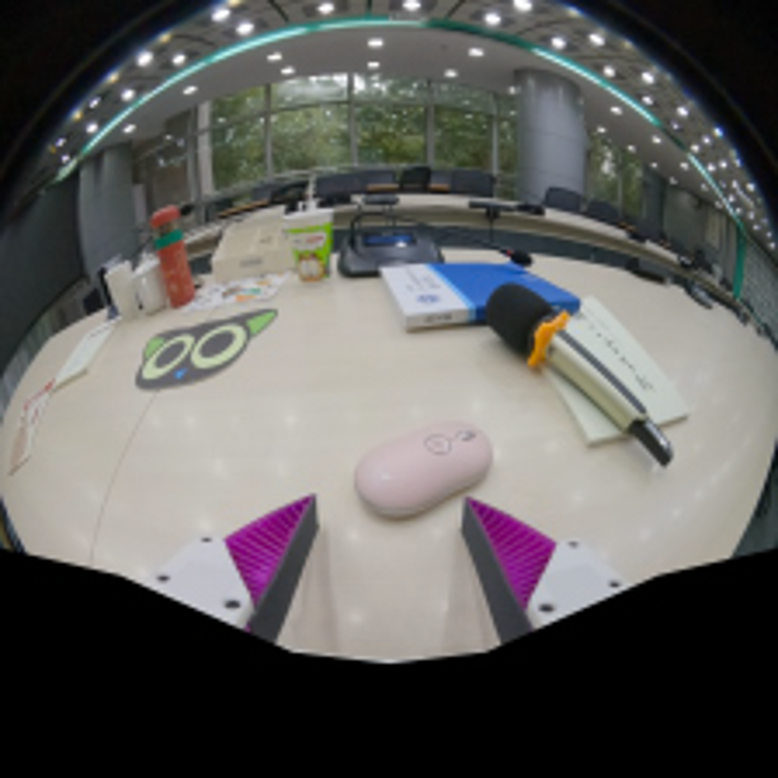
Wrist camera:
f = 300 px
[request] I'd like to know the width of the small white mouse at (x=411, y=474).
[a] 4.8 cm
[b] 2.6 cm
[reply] a
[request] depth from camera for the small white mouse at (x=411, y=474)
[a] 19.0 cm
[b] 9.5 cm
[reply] a
